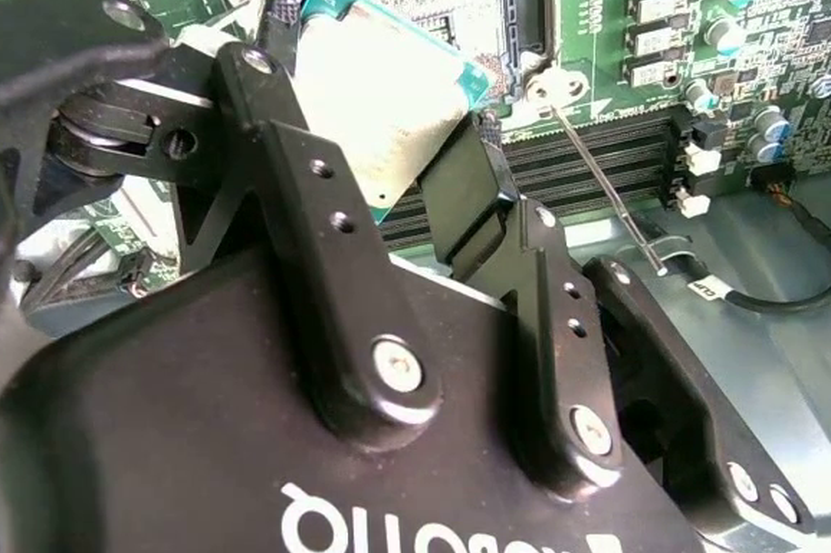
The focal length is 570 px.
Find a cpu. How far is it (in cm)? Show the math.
Location: (384, 99)
Endpoints: (301, 29), (437, 151)
Size in pixels = sqrt((437 - 301)^2 + (151 - 29)^2) = 183 px
True size ≈ 4.7 cm
Distance from the camera = focal length * true size / size in pixels = 570 * 4.7 / 183 = 14.6 cm
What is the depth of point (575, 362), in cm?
8.7
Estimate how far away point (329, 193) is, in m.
0.087
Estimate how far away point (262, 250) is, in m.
0.083
